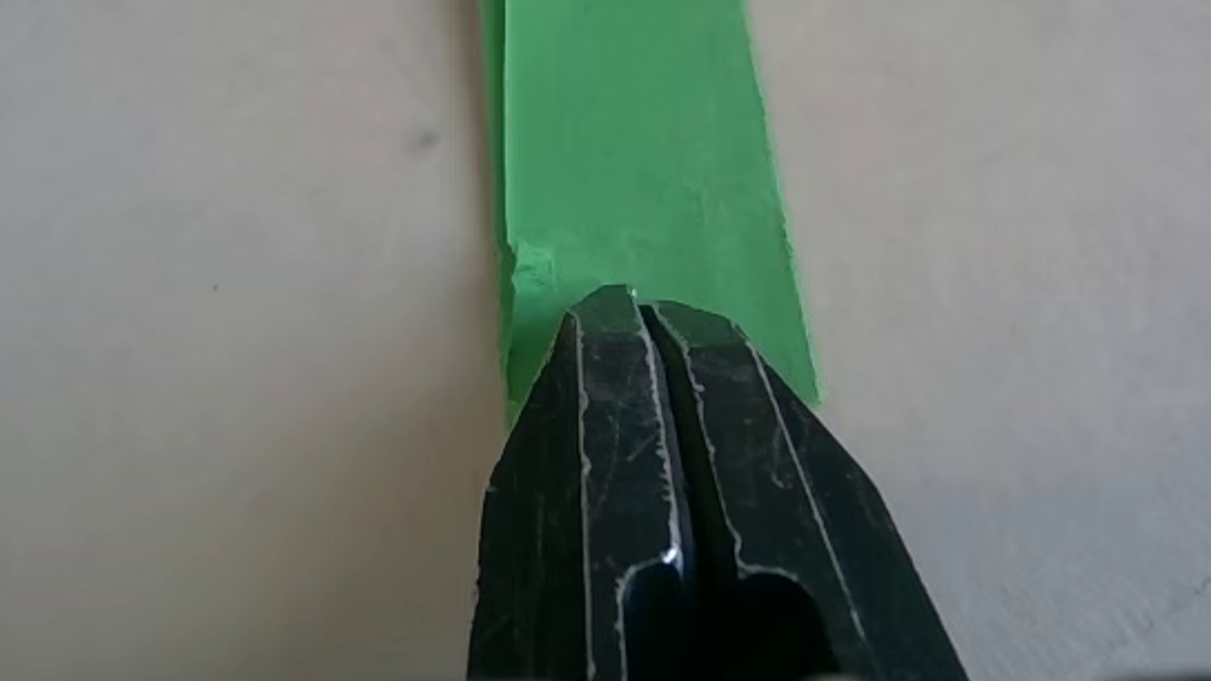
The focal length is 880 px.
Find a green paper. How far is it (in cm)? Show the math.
Location: (635, 176)
Endpoints: (488, 55), (748, 38)
Size in pixels = sqrt((748 - 488)^2 + (55 - 38)^2) = 261 px
Real size: about 3.7 cm
Depth = focal length * real size / size in pixels = 880 * 3.7 / 261 = 12.5 cm
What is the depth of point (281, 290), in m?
0.11
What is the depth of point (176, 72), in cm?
13.0
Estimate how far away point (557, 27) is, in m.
0.12
